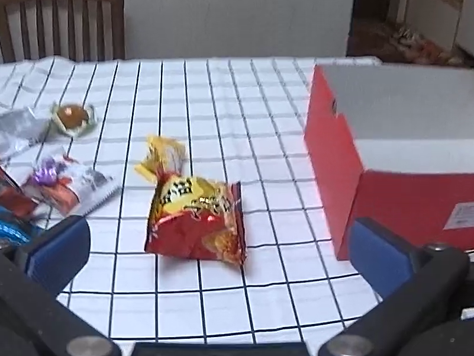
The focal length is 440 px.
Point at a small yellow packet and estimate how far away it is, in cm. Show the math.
Pixel: (166, 154)
Edge pixels: (152, 182), (171, 138)
Apparent span = √((171 - 152)² + (182 - 138)²) = 48 px
Physical span ≈ 5.4 cm
Distance = focal length · physical span / apparent span = 440 · 5.4 / 48 = 49.5 cm
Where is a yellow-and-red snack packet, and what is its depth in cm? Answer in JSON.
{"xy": [196, 218], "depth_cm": 36.0}
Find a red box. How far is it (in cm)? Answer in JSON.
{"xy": [439, 154], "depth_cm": 53.2}
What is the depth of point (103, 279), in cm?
36.3
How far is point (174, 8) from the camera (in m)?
1.365
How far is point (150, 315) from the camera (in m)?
0.334
